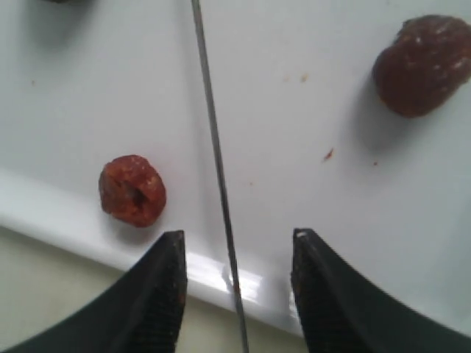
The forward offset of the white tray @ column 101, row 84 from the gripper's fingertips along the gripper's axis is 3.3 centimetres.
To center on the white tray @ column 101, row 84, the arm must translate left.
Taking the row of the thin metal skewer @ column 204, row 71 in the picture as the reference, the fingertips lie below it.
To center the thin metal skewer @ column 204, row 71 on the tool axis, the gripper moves 1.2 centimetres to the left and 5.6 centimetres up.
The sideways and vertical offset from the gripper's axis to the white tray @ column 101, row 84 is 5.0 centimetres to the left and 5.1 centimetres up.
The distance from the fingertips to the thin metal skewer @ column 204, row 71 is 6.4 centimetres.
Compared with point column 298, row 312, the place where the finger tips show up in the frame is higher.
